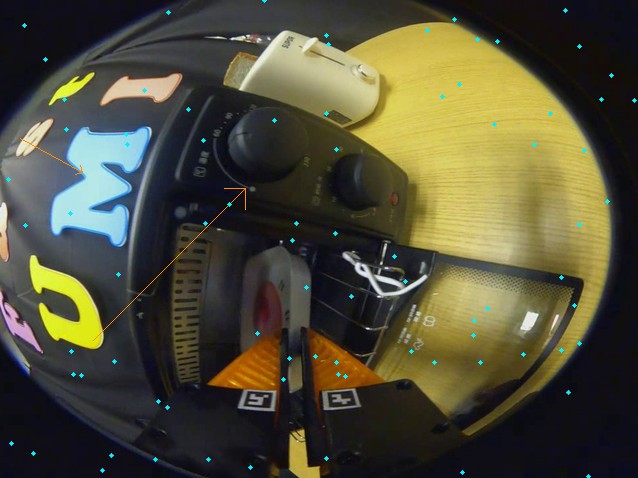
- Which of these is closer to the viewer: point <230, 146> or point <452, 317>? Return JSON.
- {"value": "point <230, 146>"}
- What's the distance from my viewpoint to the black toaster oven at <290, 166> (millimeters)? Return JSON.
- {"value_mm": 87}
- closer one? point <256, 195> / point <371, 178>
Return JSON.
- {"value": "point <256, 195>"}
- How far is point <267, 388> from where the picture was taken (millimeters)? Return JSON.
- {"value_mm": 71}
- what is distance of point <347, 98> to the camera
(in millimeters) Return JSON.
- {"value_mm": 183}
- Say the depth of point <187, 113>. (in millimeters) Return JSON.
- {"value_mm": 66}
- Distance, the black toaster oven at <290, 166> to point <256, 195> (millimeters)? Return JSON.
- {"value_mm": 20}
